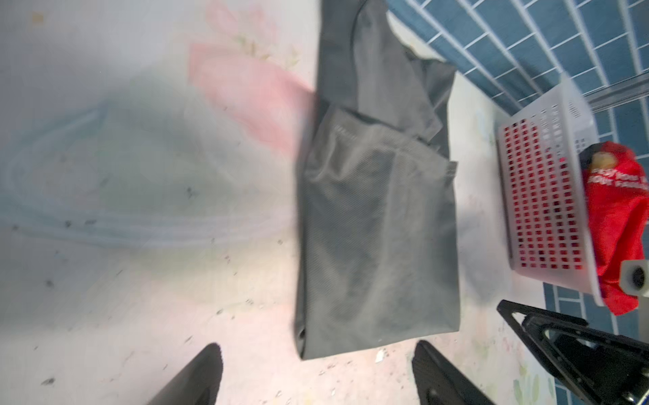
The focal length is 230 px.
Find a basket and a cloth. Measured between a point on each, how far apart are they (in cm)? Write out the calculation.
Basket: pixel (544, 138), depth ≈ 39.5 cm
Cloth: pixel (379, 289), depth ≈ 24.1 cm
Offset across the image ≈ 38.6 cm
Depth offset = 39.5 - 24.1 = 15.4 cm
Total distance = √(offset across the image² + depth offset²) = √(38.6² + 15.4²) = 41.6 cm
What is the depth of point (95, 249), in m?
0.130
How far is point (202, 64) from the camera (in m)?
0.173
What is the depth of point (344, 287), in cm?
21.8
